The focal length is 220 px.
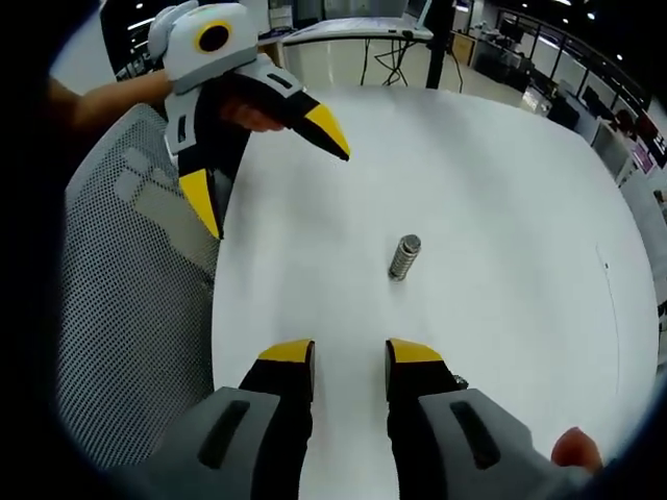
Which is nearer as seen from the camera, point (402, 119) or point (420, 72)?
point (402, 119)

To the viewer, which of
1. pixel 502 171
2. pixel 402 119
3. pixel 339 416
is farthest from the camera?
pixel 402 119

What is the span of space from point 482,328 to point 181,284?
0.302 m

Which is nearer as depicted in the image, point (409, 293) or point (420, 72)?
point (409, 293)

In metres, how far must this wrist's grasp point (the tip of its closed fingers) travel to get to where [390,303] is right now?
0.065

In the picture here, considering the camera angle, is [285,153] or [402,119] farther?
[402,119]

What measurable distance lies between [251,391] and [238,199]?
23.1 centimetres

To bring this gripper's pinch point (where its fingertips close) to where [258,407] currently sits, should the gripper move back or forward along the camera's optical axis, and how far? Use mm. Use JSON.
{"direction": "back", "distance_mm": 74}

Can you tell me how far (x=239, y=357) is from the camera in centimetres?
15.8

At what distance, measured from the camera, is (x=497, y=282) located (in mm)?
180

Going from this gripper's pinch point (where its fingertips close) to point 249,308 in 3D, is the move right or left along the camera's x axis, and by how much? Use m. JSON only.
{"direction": "left", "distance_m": 0.087}

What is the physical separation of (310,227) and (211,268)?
142mm

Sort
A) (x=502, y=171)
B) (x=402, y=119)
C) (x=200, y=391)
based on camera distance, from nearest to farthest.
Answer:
(x=200, y=391) → (x=502, y=171) → (x=402, y=119)

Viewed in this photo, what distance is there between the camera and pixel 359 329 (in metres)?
0.169

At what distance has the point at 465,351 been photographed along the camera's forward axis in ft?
0.500

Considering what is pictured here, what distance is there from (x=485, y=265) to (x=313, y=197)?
0.196 meters

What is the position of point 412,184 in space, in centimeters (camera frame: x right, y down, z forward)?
(8.0, -7.1, 24.2)

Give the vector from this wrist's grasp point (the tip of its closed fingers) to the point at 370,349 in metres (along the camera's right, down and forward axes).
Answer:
(0.018, 0.020, 0.035)

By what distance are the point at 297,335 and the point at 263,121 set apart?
0.647 ft

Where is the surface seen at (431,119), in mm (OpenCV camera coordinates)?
(156, -222, 320)

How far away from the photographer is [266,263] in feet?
0.660

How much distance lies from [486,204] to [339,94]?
1.139 ft

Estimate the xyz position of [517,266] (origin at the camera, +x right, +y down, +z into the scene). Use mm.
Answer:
(191, 22, 186)

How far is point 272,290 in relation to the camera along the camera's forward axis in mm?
188

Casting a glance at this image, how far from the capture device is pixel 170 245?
18.6 cm

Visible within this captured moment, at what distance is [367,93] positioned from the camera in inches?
14.65

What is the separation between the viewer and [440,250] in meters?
0.200
